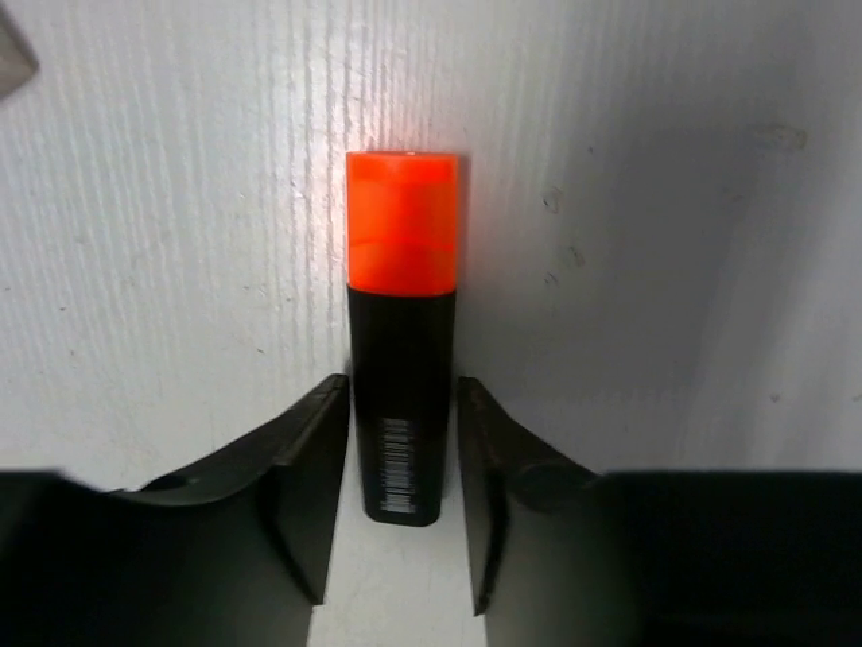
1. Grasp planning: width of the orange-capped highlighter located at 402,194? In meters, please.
Around 0.025 meters, I'd say.
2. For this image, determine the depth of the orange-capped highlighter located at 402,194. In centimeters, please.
The depth is 11.7 centimeters.
